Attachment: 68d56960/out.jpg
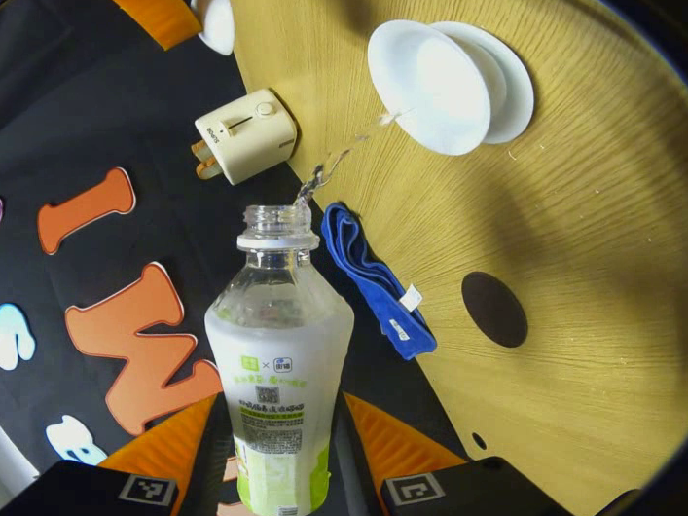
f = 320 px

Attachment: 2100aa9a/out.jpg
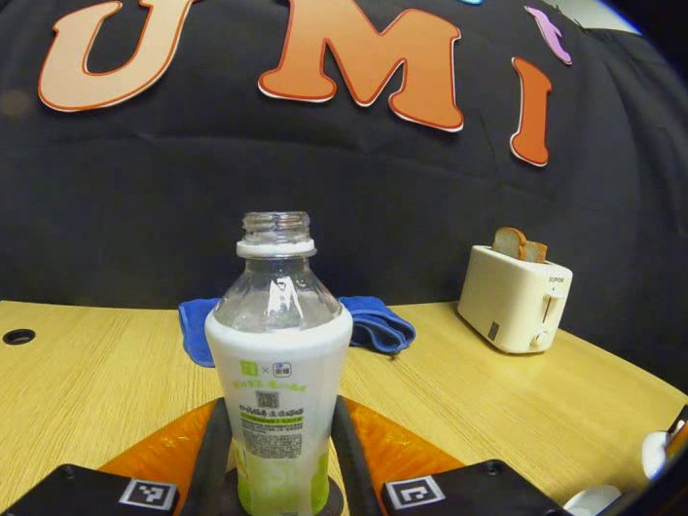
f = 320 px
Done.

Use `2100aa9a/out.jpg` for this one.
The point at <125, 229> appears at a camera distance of 35cm.
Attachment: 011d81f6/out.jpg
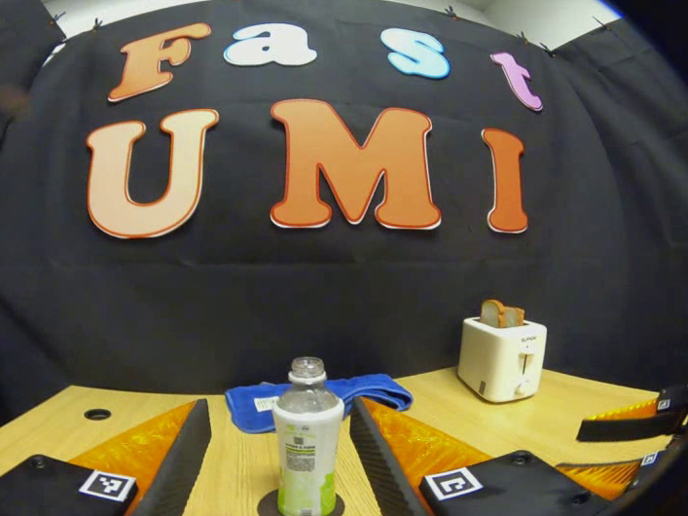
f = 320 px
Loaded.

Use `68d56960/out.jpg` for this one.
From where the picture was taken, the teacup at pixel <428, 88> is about 14cm away.
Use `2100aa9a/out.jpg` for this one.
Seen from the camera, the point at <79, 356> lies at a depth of 24cm.
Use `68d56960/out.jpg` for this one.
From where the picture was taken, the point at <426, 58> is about 13cm away.
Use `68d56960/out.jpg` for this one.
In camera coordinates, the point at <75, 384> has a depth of 44cm.
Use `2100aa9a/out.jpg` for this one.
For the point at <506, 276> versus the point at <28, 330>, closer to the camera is the point at <28, 330>.
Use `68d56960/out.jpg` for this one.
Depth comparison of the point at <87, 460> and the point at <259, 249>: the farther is the point at <87, 460>.
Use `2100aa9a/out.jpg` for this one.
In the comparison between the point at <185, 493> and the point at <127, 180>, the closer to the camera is the point at <185, 493>.
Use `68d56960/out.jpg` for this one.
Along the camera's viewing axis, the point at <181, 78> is 49cm out.
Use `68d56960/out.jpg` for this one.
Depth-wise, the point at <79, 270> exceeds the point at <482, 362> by 13cm.
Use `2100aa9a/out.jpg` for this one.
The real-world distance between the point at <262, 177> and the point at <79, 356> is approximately 35cm.
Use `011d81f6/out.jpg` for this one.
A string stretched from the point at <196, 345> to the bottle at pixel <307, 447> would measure 40cm.
